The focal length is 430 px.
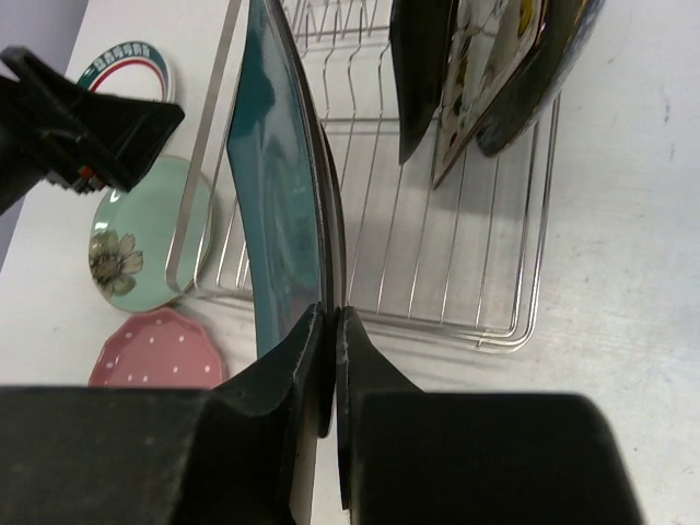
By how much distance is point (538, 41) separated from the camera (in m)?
0.19

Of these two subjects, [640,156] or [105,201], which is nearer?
[640,156]

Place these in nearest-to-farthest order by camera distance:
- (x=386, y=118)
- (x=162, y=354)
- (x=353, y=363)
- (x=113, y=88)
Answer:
(x=353, y=363) < (x=386, y=118) < (x=162, y=354) < (x=113, y=88)

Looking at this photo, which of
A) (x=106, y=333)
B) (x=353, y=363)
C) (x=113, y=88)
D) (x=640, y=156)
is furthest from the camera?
(x=113, y=88)

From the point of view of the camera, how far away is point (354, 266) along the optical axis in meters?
0.44

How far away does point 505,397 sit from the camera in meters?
0.03

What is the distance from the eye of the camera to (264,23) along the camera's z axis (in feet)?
0.53

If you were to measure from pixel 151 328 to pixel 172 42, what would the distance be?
0.41 m

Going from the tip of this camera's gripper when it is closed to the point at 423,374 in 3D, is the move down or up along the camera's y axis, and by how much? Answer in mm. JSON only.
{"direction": "down", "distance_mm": 81}

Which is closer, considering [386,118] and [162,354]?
[386,118]

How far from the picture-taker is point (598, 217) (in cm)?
36.8

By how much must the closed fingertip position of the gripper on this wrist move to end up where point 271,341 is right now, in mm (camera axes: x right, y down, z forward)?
(-34, 20, 68)

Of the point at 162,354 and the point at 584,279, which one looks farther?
the point at 162,354

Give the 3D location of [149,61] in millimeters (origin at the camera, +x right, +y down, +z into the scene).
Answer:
(-279, -287, 588)

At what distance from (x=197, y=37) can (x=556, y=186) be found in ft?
1.68

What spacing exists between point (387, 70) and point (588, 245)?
27.8cm

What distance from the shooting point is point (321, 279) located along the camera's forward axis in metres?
0.14

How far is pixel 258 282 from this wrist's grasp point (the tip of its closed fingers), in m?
0.08

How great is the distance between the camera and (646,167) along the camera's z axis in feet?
1.19

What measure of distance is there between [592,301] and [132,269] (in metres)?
0.51

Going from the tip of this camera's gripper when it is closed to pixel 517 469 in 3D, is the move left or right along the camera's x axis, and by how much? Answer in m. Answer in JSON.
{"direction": "right", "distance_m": 0.018}

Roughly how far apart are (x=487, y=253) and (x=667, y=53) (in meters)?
0.23

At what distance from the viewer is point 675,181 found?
352mm

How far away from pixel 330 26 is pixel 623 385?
48.5 cm

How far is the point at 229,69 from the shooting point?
556 millimetres

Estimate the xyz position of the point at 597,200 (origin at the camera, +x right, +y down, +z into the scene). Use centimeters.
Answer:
(21.5, -5.9, 37.0)

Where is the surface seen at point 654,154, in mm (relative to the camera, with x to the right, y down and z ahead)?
(259, -97, 361)
